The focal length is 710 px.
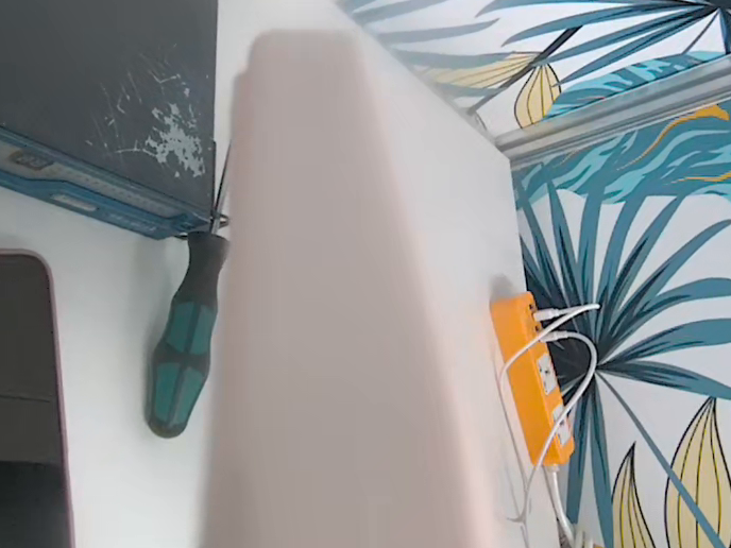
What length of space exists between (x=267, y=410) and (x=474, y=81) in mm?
793

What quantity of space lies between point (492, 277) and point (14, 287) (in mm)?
569

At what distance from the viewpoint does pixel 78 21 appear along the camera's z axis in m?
0.321

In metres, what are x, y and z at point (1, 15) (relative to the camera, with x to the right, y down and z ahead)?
(-0.159, -0.106, 0.286)

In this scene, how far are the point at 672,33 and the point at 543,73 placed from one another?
13.4 cm

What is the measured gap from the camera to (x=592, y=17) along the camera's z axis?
2.423 ft

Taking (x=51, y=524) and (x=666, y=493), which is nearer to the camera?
(x=51, y=524)

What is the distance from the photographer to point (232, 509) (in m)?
0.073

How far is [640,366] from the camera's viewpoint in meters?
0.835

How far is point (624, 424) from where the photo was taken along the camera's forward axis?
32.83 inches

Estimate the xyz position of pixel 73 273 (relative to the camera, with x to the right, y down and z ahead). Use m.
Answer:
(-0.148, -0.001, 0.347)

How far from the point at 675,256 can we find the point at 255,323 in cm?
83.2

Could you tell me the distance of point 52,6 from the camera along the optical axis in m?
0.310

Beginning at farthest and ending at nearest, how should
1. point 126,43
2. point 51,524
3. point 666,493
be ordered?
point 666,493
point 126,43
point 51,524

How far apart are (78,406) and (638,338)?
2.185ft

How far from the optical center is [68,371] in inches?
13.18

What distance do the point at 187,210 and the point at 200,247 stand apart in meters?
0.025

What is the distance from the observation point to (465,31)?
0.740 meters

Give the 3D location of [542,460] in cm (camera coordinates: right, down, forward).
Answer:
(17.2, 17.0, 77.0)

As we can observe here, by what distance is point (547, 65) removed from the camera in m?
0.811

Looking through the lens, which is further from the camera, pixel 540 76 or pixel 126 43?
pixel 540 76

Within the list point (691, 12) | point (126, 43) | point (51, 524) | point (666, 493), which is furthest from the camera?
point (666, 493)
